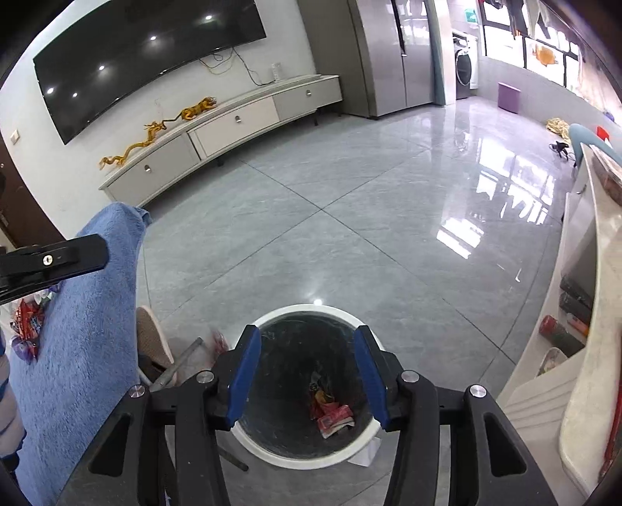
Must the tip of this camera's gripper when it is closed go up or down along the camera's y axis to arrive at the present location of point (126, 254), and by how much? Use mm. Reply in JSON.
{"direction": "up", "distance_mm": 63}

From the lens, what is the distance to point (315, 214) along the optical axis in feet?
3.096

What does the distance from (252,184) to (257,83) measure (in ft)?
3.250

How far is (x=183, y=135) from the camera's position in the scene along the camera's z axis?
1139 millimetres

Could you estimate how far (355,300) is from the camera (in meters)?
0.677

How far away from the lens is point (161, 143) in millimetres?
1086

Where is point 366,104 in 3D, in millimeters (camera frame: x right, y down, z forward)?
(444, -1249, 1447)

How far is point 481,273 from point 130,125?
2053mm

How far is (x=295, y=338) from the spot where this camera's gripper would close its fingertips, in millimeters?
310

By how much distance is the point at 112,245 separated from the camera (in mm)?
282

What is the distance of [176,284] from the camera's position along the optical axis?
874mm

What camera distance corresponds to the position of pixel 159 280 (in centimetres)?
91.6

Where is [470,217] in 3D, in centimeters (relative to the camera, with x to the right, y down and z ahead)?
(64.8, -21.0, 77.0)

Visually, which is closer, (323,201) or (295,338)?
(295,338)

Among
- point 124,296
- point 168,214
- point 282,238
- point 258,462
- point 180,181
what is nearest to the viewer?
point 124,296

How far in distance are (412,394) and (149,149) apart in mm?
1588

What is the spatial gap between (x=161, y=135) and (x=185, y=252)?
36.74 inches

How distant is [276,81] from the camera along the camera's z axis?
4.663ft

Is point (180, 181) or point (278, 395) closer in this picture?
point (278, 395)

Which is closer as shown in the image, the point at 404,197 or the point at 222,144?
the point at 404,197

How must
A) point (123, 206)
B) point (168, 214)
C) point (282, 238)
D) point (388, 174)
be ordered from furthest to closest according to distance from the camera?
1. point (168, 214)
2. point (388, 174)
3. point (282, 238)
4. point (123, 206)

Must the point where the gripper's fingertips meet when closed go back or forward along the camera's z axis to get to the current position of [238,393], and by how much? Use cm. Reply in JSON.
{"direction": "back", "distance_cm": 4.8}

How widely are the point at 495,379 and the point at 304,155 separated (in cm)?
139.5

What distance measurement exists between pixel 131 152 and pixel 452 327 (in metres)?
1.891

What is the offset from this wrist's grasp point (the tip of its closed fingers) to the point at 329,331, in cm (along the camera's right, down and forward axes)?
(3.7, 6.6, 26.6)

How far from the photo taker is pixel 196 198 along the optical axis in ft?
4.182

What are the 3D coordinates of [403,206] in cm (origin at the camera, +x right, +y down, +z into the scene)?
(38.4, -25.8, 87.7)
